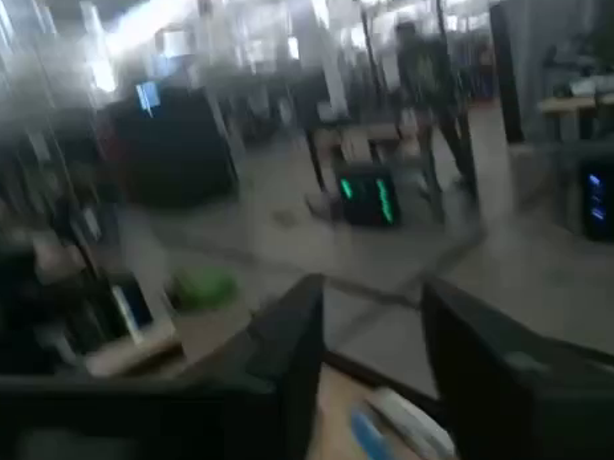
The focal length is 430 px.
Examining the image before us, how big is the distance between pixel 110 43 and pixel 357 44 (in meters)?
2.314

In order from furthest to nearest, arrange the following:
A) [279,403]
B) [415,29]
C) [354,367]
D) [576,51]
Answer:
[415,29] > [576,51] > [354,367] > [279,403]

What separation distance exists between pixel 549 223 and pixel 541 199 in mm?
564

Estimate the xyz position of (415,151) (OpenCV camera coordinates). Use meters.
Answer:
(1.036, -0.743, 3.999)

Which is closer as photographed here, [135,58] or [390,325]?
[390,325]

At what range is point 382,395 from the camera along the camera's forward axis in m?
0.549

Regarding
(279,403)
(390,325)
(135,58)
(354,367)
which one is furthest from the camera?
(135,58)

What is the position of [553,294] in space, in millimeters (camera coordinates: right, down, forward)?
(1359, 358, 2264)

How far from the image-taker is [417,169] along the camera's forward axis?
4021 millimetres

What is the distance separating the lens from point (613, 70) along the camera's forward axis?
2.787 m

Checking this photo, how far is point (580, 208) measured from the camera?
117.56 inches

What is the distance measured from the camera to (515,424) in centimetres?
6.0

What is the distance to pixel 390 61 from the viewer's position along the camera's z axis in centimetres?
384.6

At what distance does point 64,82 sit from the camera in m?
3.960

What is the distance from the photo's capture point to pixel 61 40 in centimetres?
389.5

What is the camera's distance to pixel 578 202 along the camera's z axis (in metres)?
3.009

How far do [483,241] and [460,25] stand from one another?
183.9 centimetres

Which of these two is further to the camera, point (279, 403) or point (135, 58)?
point (135, 58)

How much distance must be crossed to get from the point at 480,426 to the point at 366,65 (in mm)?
4240

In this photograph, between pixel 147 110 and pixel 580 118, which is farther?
pixel 147 110

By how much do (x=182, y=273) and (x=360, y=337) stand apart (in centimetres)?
165.4

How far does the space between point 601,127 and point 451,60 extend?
1.322m

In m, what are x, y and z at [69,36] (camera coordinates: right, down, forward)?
(-2.125, -1.739, 3.919)
